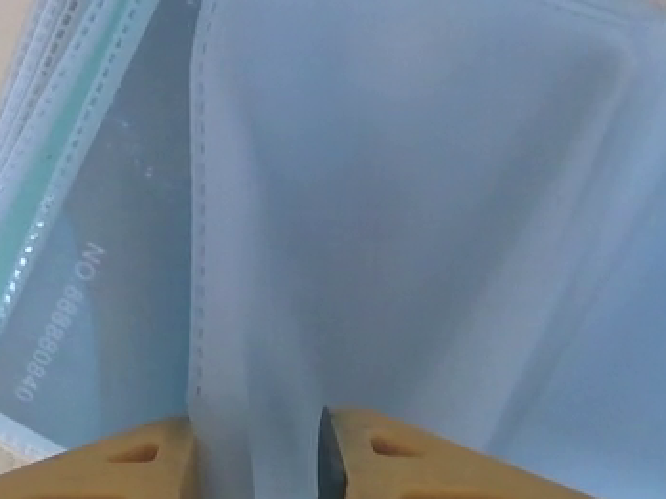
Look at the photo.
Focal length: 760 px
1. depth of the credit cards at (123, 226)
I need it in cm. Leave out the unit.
10.8
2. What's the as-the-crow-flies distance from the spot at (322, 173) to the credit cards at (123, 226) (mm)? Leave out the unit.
30
